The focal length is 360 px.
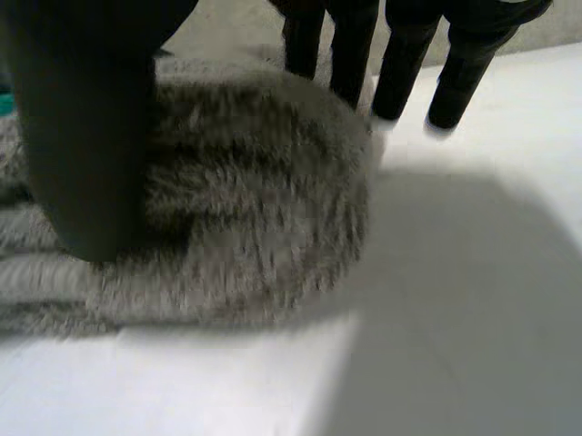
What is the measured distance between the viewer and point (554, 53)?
0.434 m

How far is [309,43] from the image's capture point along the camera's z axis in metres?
0.127

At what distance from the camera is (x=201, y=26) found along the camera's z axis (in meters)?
0.682

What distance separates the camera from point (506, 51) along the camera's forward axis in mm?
516

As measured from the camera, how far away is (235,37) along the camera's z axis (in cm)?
66.7

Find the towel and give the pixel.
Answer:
(255,228)

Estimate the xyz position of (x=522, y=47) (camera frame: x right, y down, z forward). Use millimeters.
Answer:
(338, -241, 511)

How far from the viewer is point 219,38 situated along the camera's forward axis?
2.230 ft

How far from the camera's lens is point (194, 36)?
0.698 meters

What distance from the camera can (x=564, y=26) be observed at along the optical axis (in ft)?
1.588
